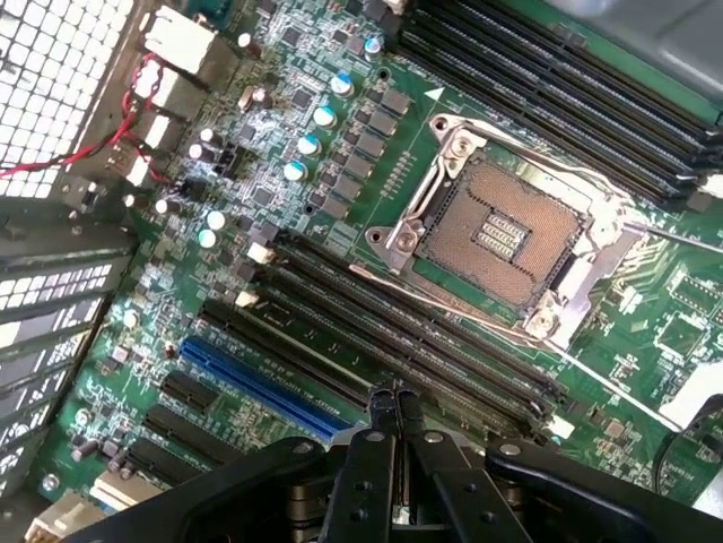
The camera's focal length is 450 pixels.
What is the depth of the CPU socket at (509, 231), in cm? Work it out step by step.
Real size ~ 8.4 cm
Opposite edges: (421, 181), (596, 281)
Size in the image = sqrt((596 - 421)**2 + (281 - 181)**2) = 202 px
Depth = focal length * real size / size in the image = 450 * 8.4 / 202 = 18.7 cm
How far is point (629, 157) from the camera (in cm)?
18.5
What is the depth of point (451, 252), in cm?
19.6
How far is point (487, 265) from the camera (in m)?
0.196
